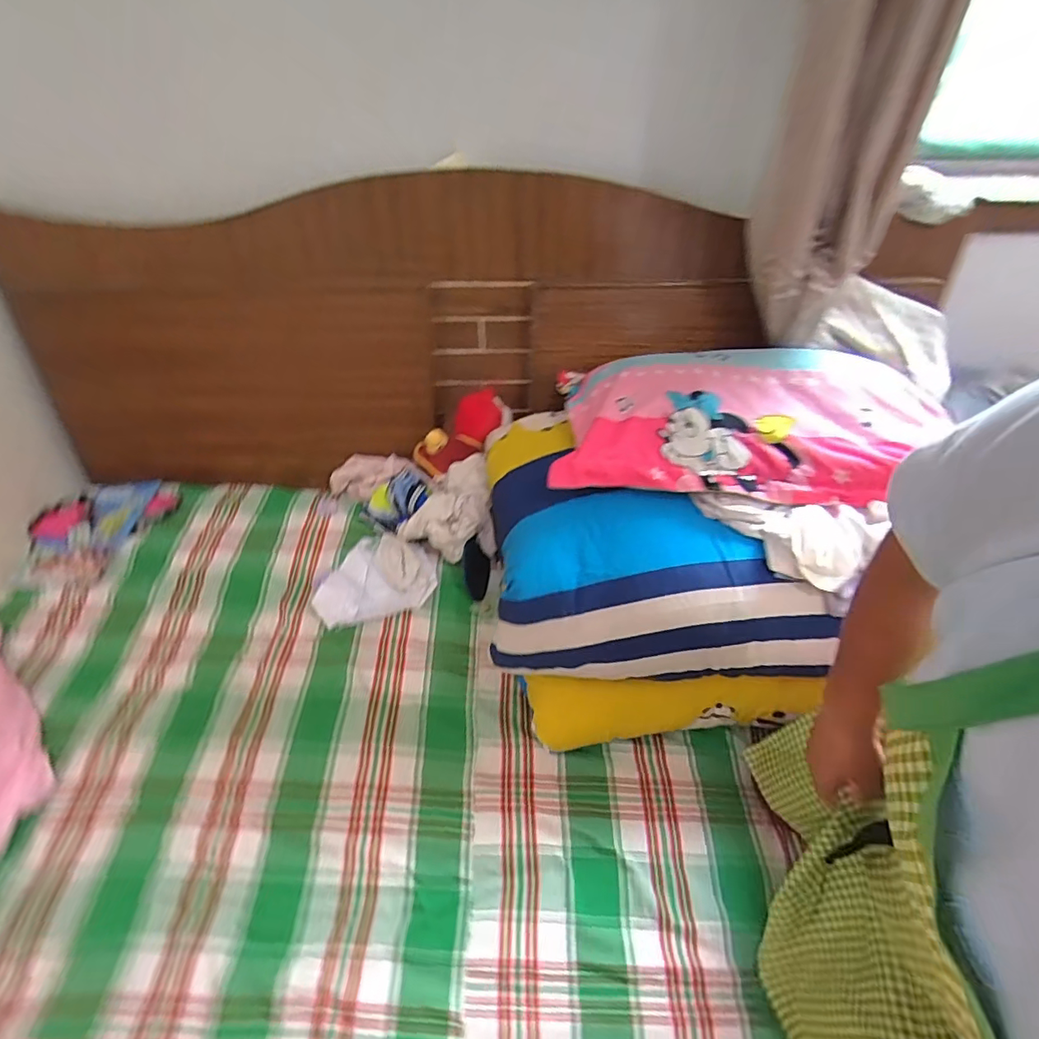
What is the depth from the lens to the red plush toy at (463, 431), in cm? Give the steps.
Edges: (498, 396), (425, 472)
True size parallel to the image plane ≈ 21.5 cm
Size in the image = √((498 - 425)² + (472 - 396)²) = 105 px
Focal length ≈ 530 px
Depth = focal length × true size / size in the image = 530 × 21.5 / 105 = 108.5 cm
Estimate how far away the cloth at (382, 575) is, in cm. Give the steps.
Edges: (314, 593), (438, 564)
True size parallel to the image plane ≈ 24.0 cm
Size in the image = √((438 - 314)² + (593 - 564)²) = 127 px
Depth = focal length × true size / size in the image = 530 × 24.0 / 127 = 100.2 cm
